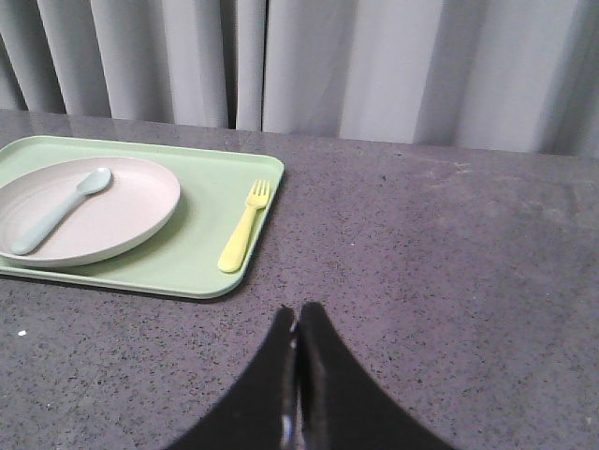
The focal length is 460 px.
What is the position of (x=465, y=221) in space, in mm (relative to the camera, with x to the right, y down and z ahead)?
(187, 8, 513)

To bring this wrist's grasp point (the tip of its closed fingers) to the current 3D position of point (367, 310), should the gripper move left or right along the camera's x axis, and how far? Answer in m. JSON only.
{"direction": "right", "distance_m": 0.058}

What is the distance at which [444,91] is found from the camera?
2.145ft

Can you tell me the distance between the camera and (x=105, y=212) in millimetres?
508

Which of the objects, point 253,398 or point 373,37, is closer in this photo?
point 253,398

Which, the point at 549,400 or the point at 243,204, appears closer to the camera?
the point at 549,400

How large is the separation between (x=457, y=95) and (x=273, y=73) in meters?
0.264

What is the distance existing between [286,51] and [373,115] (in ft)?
0.517

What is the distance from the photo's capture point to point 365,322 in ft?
1.271

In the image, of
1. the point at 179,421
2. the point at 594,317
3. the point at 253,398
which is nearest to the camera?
the point at 253,398

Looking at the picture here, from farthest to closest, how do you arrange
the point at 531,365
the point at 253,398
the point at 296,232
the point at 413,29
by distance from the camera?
the point at 413,29 > the point at 296,232 > the point at 531,365 > the point at 253,398

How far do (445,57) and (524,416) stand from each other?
18.22 inches

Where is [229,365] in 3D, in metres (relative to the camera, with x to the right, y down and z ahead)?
(-0.051, 0.114, 0.351)

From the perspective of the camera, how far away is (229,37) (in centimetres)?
66.9

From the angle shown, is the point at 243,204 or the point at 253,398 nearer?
the point at 253,398

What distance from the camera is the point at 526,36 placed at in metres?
0.594

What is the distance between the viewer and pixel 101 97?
30.20 inches

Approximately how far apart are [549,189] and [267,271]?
0.376 meters

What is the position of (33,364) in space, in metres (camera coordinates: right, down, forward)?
(-0.198, 0.113, 0.350)

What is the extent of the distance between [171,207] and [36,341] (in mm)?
172

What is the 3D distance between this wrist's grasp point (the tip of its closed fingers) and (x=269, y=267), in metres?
0.329

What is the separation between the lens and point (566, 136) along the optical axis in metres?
0.673

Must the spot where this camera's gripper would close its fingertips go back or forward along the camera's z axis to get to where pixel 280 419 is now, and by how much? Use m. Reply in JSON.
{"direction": "back", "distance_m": 0.049}

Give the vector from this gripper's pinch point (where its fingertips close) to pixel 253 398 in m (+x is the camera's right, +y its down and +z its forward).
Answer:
(-0.010, -0.003, -0.043)

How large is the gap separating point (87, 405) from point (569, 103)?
68.2cm

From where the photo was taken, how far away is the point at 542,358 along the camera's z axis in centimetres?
36.0

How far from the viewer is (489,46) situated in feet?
2.019
